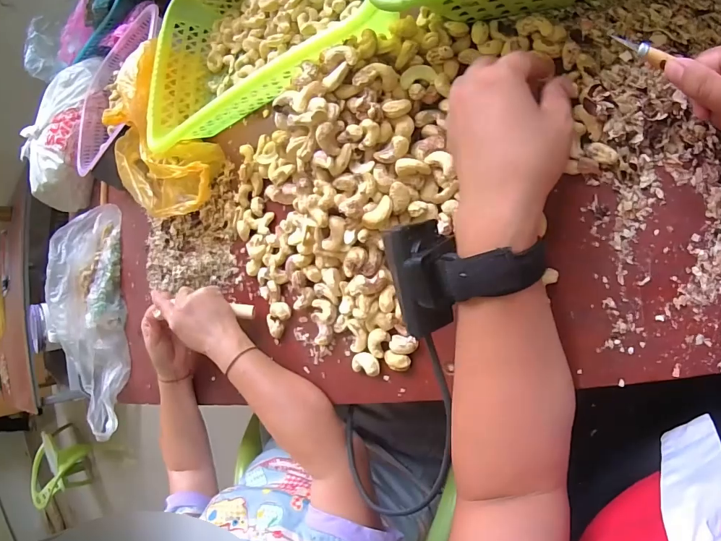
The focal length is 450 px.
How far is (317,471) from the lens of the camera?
0.36 m

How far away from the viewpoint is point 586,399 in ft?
1.13

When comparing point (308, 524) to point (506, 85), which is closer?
point (506, 85)

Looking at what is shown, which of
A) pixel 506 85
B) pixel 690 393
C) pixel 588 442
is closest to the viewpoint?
pixel 506 85

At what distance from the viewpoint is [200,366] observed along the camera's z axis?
529 millimetres

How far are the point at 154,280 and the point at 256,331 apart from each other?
230mm

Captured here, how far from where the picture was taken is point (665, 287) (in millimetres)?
234

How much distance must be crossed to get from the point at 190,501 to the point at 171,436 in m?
0.09

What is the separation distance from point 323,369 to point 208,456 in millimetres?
264

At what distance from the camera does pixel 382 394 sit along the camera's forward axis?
0.36 meters

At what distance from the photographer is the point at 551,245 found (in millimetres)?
280

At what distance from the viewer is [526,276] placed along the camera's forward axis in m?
0.22

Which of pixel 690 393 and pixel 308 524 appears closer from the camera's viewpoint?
pixel 690 393

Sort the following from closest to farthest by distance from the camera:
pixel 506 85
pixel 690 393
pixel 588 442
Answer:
pixel 506 85
pixel 690 393
pixel 588 442

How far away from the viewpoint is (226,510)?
44.8 centimetres

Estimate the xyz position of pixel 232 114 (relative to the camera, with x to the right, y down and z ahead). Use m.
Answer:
(-0.150, -0.170, 0.461)

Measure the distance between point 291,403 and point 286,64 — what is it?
27.7cm

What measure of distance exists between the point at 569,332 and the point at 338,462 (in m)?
0.22

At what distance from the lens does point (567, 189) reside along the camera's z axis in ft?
0.89

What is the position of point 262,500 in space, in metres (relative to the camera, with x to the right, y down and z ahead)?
(-0.123, 0.243, 0.438)

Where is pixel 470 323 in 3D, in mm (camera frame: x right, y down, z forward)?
(63, 30, 246)

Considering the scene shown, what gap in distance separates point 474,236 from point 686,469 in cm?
20.7
